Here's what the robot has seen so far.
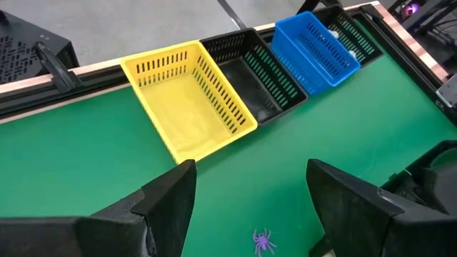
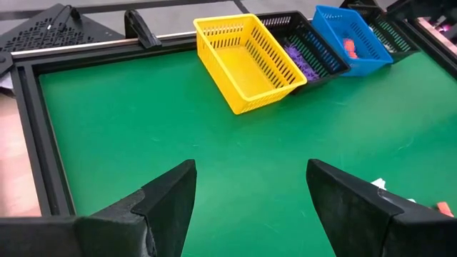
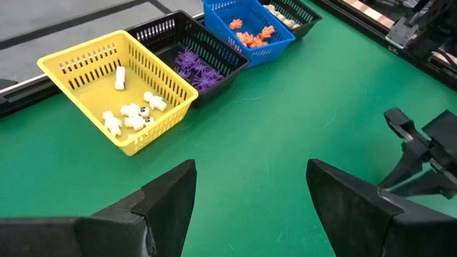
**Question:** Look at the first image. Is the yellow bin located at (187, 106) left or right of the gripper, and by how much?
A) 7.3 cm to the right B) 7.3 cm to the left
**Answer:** B

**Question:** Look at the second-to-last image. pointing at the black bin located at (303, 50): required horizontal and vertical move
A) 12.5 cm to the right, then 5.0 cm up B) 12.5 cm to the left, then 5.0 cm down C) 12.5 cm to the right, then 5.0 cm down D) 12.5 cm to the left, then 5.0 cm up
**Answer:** A

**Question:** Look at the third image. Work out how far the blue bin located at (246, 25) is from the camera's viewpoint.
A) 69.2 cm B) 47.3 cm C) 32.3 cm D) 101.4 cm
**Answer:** B

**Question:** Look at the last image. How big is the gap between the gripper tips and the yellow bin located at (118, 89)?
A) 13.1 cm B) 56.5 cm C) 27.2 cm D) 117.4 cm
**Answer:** C

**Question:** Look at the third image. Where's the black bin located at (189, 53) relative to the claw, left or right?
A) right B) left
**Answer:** B

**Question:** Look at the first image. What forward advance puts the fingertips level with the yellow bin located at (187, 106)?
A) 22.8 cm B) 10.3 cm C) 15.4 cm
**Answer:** A

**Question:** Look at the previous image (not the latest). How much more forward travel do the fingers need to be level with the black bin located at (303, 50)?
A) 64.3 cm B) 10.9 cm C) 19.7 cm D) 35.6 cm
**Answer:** D

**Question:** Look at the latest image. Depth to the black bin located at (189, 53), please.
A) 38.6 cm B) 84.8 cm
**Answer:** A

